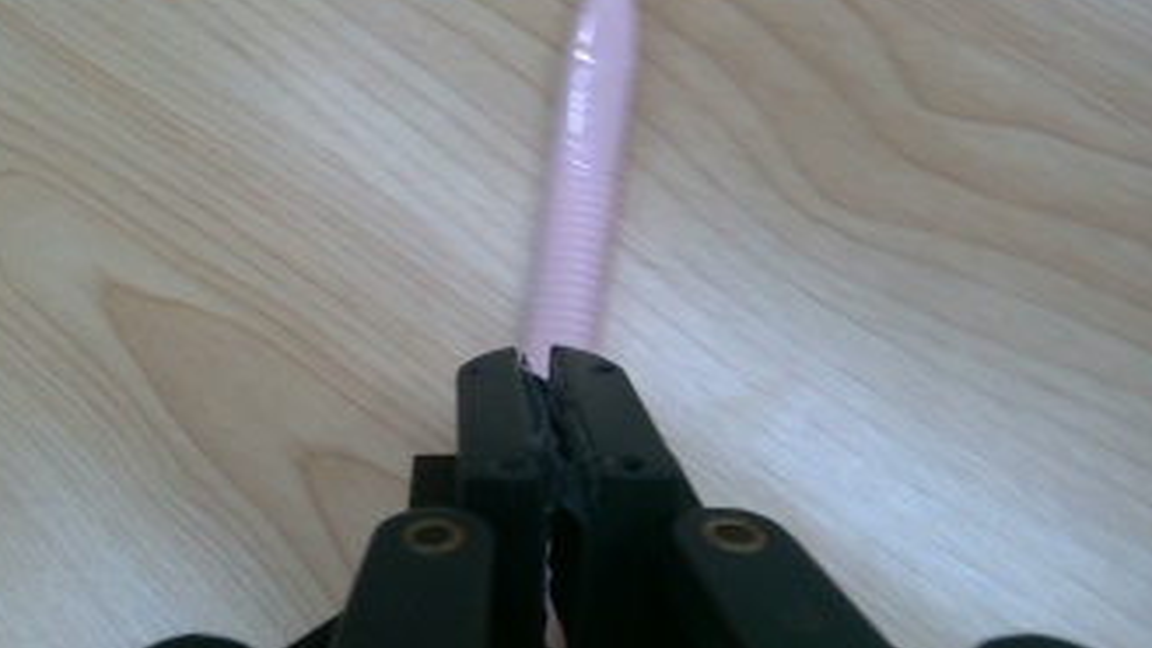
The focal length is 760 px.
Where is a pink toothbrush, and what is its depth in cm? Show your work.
Position in the image: (579, 190)
Opposite edges: (552, 156), (618, 165)
Size in the image = √((618 - 552)² + (165 - 156)²) = 67 px
Actual size ≈ 1.2 cm
Distance from the camera = focal length · actual size / size in the image = 760 · 1.2 / 67 = 13.6 cm
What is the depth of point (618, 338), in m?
0.135
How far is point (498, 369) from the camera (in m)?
0.096
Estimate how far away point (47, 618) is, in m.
0.141
